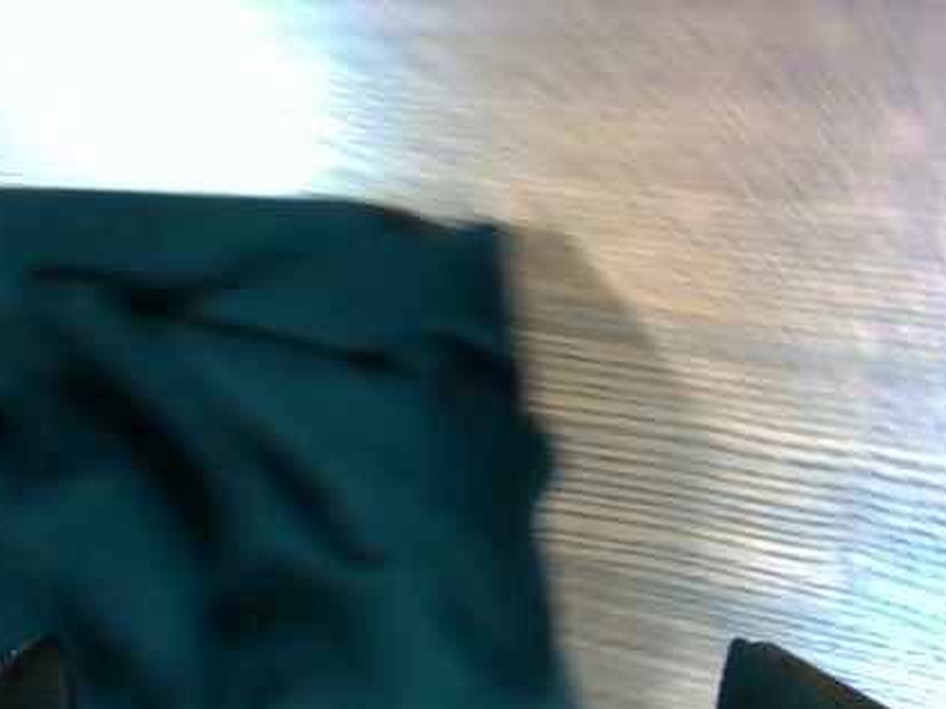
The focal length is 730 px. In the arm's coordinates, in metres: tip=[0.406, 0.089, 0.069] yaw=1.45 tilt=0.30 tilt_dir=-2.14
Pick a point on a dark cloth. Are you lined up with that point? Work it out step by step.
Dark cloth: at (127, 421)
Spot straight below the gripper: (505, 464)
Offset right in the image ≈ -0.097 m
Offset up in the image ≈ 0.002 m
Image right, in the arm's axes = (cos(yaw), sin(yaw)) = (cos(1.45), sin(1.45)) = (0.121, 0.993)
Image up, in the arm's axes = (-sin(yaw), cos(yaw)) = (-0.993, 0.121)
Move = offset right × image right + offset up × image up = -0.097 × (0.121, 0.993) + 0.002 × (-0.993, 0.121) = (-0.014, -0.096) m
Target = tip + move = (0.406, 0.089) + (-0.014, -0.096) = (0.392, -0.007) m
Length of the move = √((-0.014)² + (-0.096)²) = 0.097 m
Lined up (within 0.02 m)? 0.097 ≥ 0.02, so no
